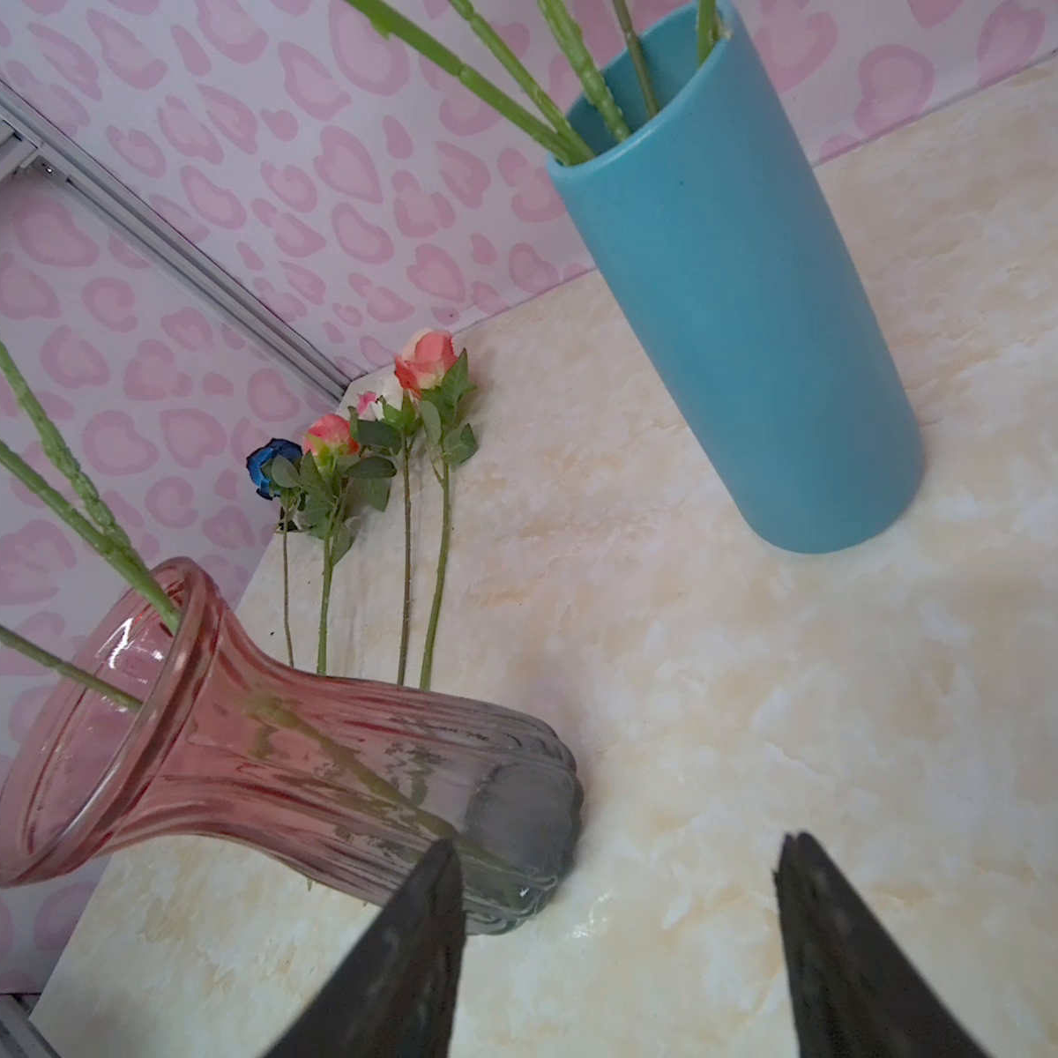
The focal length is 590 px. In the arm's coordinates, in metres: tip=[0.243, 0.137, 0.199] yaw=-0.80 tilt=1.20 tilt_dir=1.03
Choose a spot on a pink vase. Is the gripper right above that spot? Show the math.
Pink vase: pixel (318, 769)
Going straight down, the gripper lands at: (891, 949)
Offset right in the image ≈ -0.161 m
Offset up in the image ≈ 0.054 m
Image right, in the arm's axes = (cos(yaw), sin(yaw)) = (cos(-0.80), sin(-0.80)) = (0.697, -0.717)
Image up, in the arm's axes = (-sin(yaw), cos(yaw)) = (0.717, 0.697)
Move = offset right · image right + offset up · image up = -0.161 · (0.697, -0.717) + 0.054 · (0.717, 0.697) = (-0.073, 0.153) m
Target = tip + move = (0.243, 0.137) + (-0.073, 0.153) = (0.170, 0.290) m
Length of the move = √((-0.073)² + 0.153²) = 0.170 m
Lined up (within 0.02 m)? 0.170 ≥ 0.02, so no
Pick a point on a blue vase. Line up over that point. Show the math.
Blue vase: pixel (701, 214)
Going straight down, the gripper lands at: (891, 949)
Offset right in the image ≈ 0.033 m (measured parallel to the ground, though from here the point appears left of the landing spot)
Offset up in the image ≈ 0.166 m
Image right, in the arm's axes = (cos(yaw), sin(yaw)) = (cos(-0.80), sin(-0.80)) = (0.697, -0.717)
Image up, in the arm's axes = (-sin(yaw), cos(yaw)) = (0.717, 0.697)
Move = offset right · image right + offset up · image up = 0.033 · (0.697, -0.717) + 0.166 · (0.717, 0.697) = (0.142, 0.092) m
Target = tip + move = (0.243, 0.137) + (0.142, 0.092) = (0.385, 0.229) m
Length of the move = √(0.142² + 0.092²) = 0.169 m
Lined up before the move (within 0.02 m)? 0.169 ≥ 0.02, so no
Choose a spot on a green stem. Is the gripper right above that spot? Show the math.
Green stem: pixel (636, 53)
Going straight down, the gripper lands at: (891, 949)
Offset right in the image ≈ 0.029 m (measured parallel to the ground, though from here the point appears left of the landing spot)
Offset up in the image ≈ 0.230 m
Image right, in the arm's axes = (cos(yaw), sin(yaw)) = (cos(-0.80), sin(-0.80)) = (0.697, -0.717)
Image up, in the arm's axes = (-sin(yaw), cos(yaw)) = (0.717, 0.697)
Move = offset right · image right + offset up · image up = 0.029 · (0.697, -0.717) + 0.230 · (0.717, 0.697) = (0.185, 0.140) m
Target = tip + move = (0.243, 0.137) + (0.185, 0.140) = (0.428, 0.277) m
Length of the move = √(0.185² + 0.140²) = 0.232 m
Lined up (within 0.02 m)? 0.232 ≥ 0.02, so no
